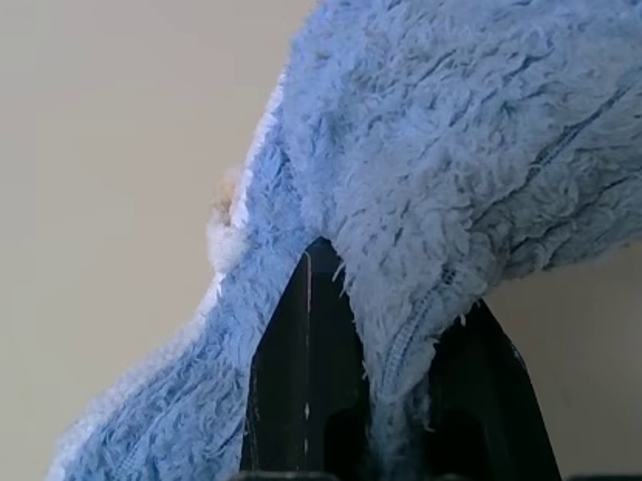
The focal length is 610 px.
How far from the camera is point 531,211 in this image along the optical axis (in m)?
0.095

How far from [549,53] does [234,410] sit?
0.079 meters

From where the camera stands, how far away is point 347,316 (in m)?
0.091

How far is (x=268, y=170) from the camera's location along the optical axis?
0.121m

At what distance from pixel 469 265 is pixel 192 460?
0.054 m

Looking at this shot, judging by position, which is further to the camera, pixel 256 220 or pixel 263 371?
pixel 256 220

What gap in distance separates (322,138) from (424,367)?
0.144ft

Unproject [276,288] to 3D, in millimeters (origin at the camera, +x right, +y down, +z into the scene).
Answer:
(-8, 9, 112)

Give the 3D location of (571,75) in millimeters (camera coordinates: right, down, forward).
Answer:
(40, -27, 96)

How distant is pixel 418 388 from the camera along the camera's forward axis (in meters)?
0.086

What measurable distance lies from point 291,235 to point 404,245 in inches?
1.18

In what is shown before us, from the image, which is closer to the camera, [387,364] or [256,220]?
[387,364]

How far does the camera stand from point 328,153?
0.106m

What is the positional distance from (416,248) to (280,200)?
0.120 ft

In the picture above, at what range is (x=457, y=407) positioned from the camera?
3.09 inches

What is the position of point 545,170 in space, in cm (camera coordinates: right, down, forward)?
(3.5, -1.1, 9.5)

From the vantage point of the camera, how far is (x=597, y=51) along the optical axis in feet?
0.321

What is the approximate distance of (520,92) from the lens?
0.096 m

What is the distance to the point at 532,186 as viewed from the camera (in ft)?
0.311
